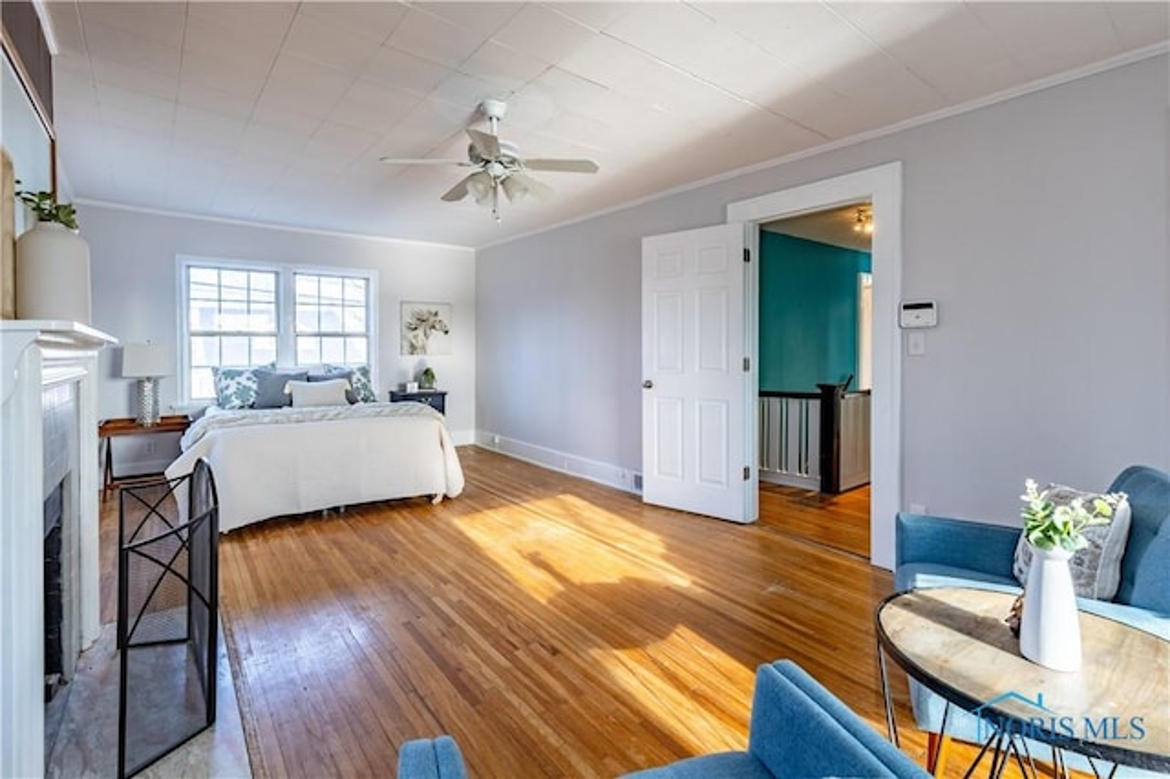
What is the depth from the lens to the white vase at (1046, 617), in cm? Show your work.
Edge pixels: (1052, 548), (1052, 670)
Actual size across the view ~ 25.7 cm
Apparent size = 670 - 548 = 122 px
Focal length ~ 570 px
Distance from the camera = focal length * actual size / apparent size = 570 * 25.7 / 122 = 120.1 cm
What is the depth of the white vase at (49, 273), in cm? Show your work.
Edge pixels: (53, 222), (53, 320)
Actual size across the view ~ 26.6 cm
Apparent size = 320 - 222 = 98 px
Distance from the camera = focal length * actual size / apparent size = 570 * 26.6 / 98 = 154.7 cm
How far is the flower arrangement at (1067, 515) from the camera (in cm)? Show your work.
Edge pixels: (1021, 494), (1118, 509)
Actual size across the view ~ 21.1 cm
Apparent size = sqrt((1118 - 1021)**2 + (509 - 494)**2) = 98 px
Distance from the camera = focal length * actual size / apparent size = 570 * 21.1 / 98 = 122.7 cm
